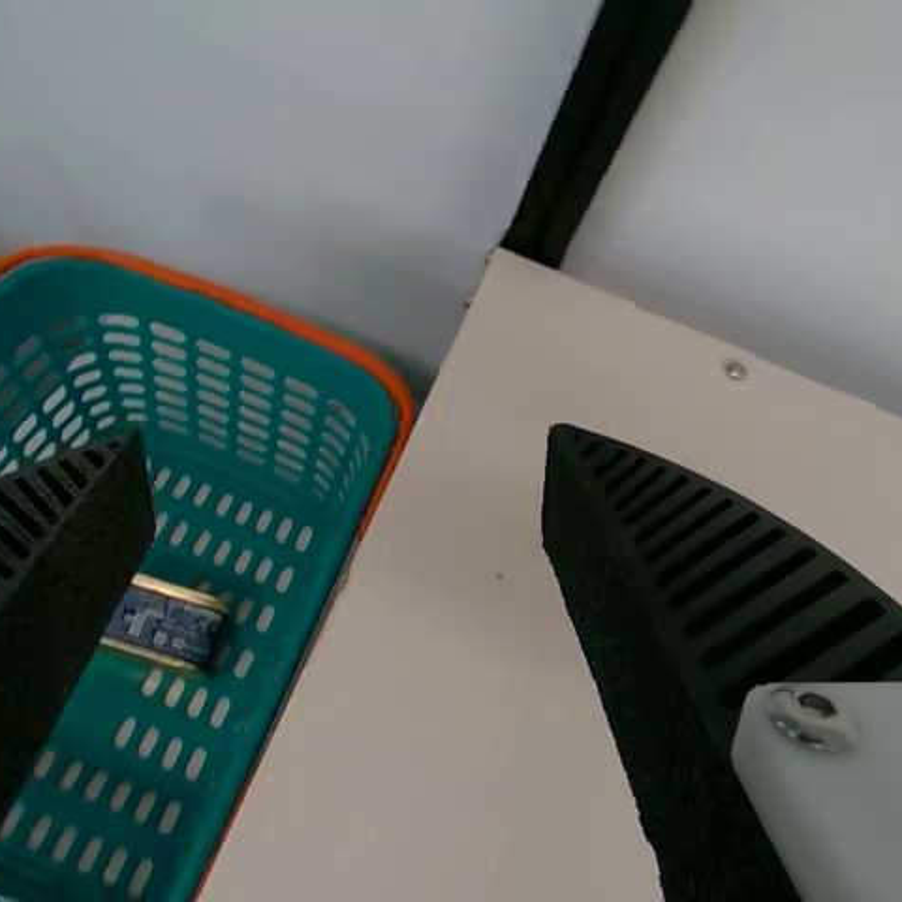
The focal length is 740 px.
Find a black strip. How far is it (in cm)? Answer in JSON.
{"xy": [630, 38], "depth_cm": 35.6}
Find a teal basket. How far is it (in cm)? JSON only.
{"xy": [271, 433], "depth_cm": 56.4}
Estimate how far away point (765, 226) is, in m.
0.45
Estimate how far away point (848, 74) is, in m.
0.37
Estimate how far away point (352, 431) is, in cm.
50.7
